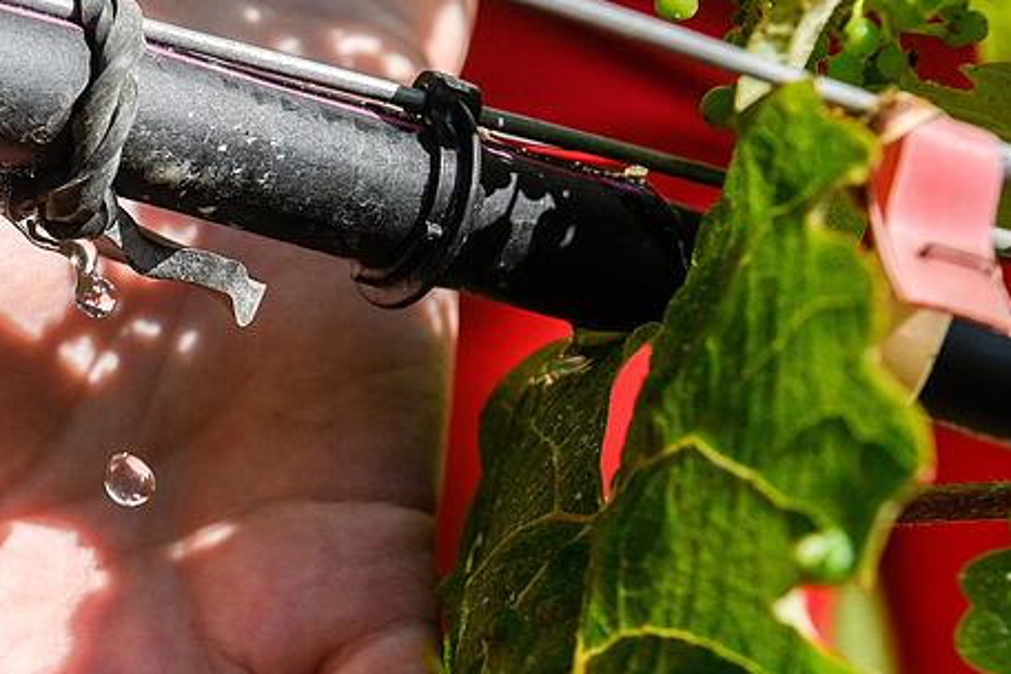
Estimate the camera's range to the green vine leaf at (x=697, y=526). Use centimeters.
The camera is 31.6 cm from the green vine leaf at (x=697, y=526).
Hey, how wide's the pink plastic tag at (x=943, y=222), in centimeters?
roughly 1.4 cm
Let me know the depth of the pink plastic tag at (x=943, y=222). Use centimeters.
Looks like 31.7 cm.
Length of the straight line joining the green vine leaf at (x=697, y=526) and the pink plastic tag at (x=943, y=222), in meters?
Approximately 0.043 m.
